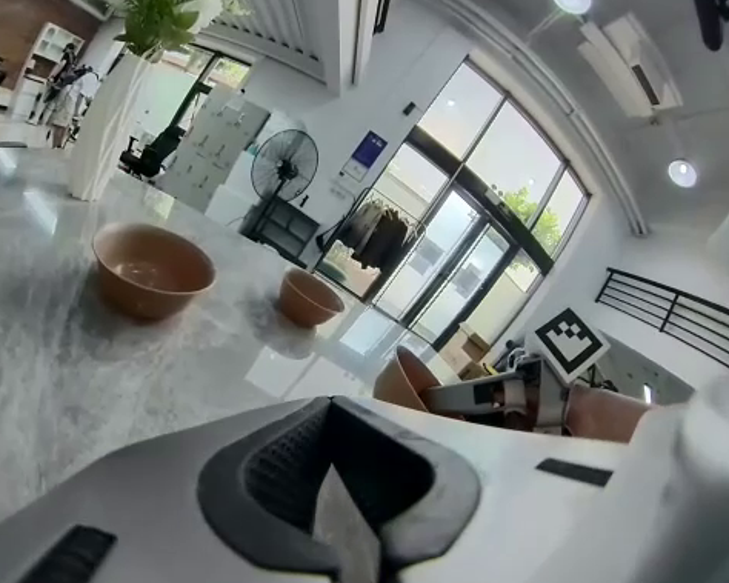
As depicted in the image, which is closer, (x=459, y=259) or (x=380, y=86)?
(x=380, y=86)

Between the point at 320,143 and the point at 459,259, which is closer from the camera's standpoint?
the point at 320,143

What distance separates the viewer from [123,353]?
11.5cm

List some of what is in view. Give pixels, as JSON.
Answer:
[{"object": "back bowl", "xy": [309, 299]}]

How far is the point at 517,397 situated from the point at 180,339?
31.5 cm

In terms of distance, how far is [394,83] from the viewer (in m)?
2.637

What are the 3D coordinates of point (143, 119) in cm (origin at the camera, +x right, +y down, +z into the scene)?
(-354.5, -292.1, 225.5)

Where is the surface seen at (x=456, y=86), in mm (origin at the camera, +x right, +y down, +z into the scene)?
(1569, -3202, 2928)

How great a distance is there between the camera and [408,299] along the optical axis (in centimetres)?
389.3

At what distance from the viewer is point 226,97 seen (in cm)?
205.8

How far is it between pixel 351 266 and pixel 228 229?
3180mm

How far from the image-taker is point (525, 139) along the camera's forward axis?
3.323 m

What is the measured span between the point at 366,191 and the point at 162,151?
9.848 ft

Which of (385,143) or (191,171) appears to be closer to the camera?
(191,171)

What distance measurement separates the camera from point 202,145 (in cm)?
218.5

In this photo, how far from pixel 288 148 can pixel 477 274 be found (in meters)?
3.465

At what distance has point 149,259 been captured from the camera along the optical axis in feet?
0.610

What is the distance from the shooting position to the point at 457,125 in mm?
3123
